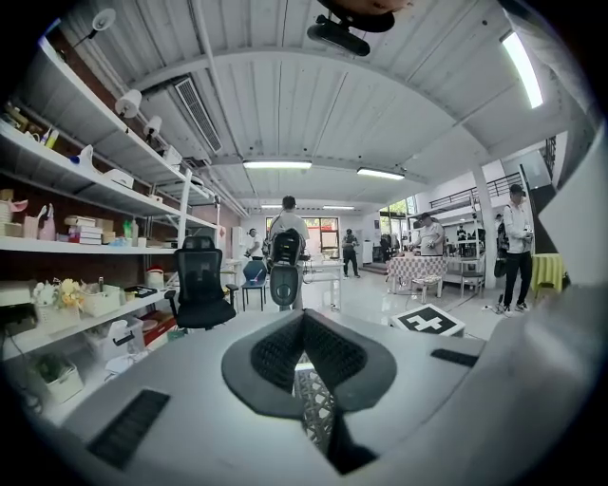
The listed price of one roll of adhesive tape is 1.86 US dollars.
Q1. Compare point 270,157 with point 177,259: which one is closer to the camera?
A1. Point 177,259.

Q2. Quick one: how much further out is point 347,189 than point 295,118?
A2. 2.50 m.

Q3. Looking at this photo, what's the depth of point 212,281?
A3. 1.35 m.

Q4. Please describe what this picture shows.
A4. The picture is a wide fisheye view of a bright indoor workspace with a white ceiling, in which several people stand among tables, chairs and shelves of assorted items, with a gripper in the foreground.

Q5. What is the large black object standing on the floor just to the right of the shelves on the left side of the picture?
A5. A black office chair

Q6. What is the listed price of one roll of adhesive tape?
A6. The listed price of one roll of adhesive tape is 1.86 US dollars.

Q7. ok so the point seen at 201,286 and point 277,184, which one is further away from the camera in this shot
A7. Point 277,184.

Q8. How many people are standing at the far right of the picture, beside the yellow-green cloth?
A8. There is one person standing there.

